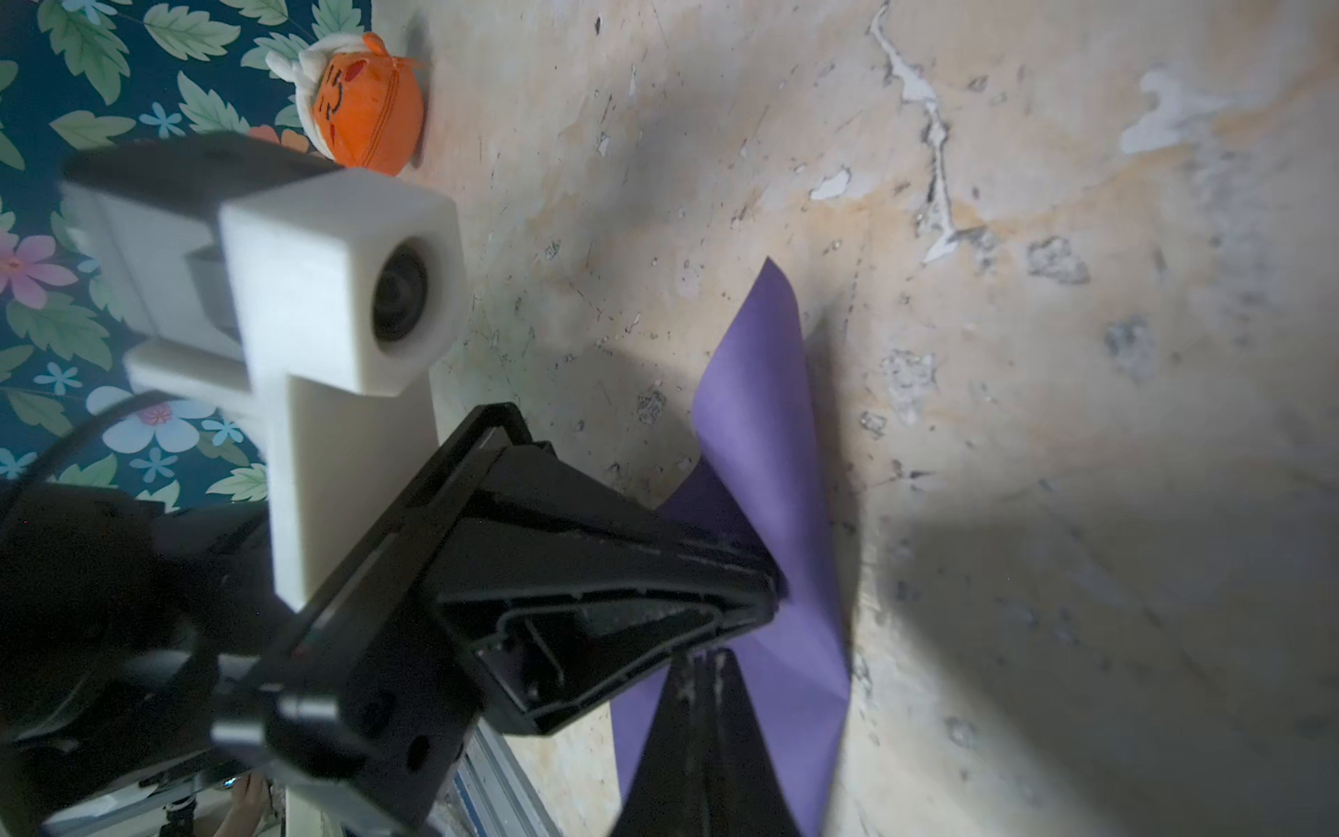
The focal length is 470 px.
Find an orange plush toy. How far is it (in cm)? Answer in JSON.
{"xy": [360, 100], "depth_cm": 33.0}
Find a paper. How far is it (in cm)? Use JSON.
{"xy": [750, 492], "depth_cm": 10.9}
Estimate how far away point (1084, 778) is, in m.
0.083
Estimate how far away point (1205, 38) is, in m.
0.071
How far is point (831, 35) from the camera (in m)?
0.115
